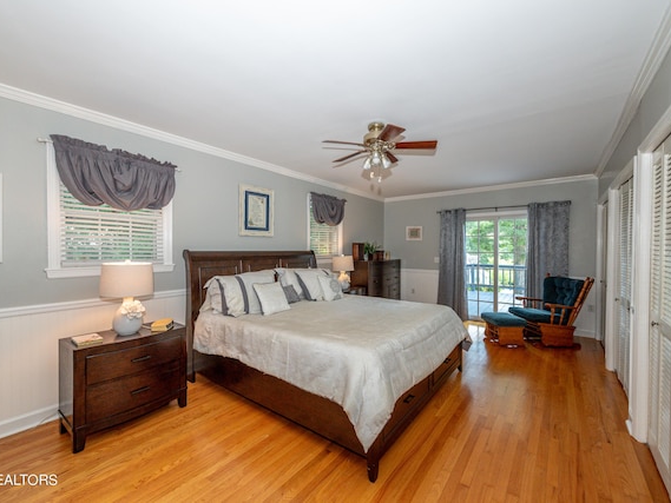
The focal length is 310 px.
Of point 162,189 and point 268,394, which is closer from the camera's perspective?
point 268,394

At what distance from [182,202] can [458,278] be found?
4.81 metres

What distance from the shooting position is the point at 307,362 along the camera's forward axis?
2191mm

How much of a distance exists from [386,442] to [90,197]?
2.97 metres

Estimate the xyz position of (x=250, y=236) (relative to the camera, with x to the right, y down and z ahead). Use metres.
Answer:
(-1.10, -0.20, 3.99)

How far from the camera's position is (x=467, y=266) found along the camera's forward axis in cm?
592

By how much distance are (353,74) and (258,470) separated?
8.65 feet

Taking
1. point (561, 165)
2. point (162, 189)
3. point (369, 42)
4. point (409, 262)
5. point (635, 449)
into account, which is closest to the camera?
point (369, 42)

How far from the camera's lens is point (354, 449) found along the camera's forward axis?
1.99 m

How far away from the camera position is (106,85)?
2.20m

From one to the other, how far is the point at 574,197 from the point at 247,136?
500 cm

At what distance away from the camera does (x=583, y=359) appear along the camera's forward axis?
12.7 ft

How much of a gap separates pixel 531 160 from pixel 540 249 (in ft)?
5.80

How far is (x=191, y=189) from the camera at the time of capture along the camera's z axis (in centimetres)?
336

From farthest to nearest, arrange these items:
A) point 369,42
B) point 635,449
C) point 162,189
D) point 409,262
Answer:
point 409,262 → point 162,189 → point 635,449 → point 369,42

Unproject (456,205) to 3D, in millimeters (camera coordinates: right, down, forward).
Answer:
(2301, -874, 5943)

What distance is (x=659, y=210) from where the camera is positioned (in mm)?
2029

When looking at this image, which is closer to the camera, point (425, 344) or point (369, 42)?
point (369, 42)

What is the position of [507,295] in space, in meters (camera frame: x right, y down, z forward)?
(3.05, 0.78, 5.58)

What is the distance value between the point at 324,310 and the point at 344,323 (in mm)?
558

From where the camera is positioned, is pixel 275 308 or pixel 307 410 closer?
pixel 307 410

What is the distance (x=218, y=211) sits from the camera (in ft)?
11.9

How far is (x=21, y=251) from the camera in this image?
230cm
